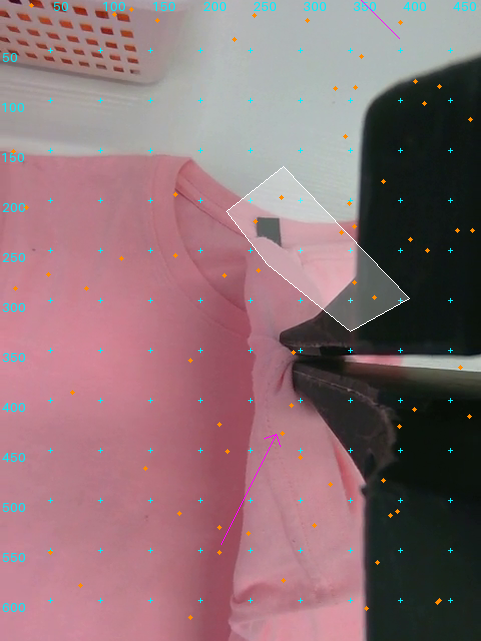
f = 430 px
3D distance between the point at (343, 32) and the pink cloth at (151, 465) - 0.344 m.
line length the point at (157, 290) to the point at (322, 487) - 0.162 m.
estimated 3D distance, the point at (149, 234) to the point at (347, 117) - 0.171 m.
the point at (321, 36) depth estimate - 0.334 m.
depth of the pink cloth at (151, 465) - 0.258 m.
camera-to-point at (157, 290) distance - 0.279 m.
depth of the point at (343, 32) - 0.337 m.
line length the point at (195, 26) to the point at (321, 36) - 0.094 m.
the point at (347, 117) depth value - 0.324 m.
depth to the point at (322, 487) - 0.176 m.
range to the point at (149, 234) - 0.285 m.
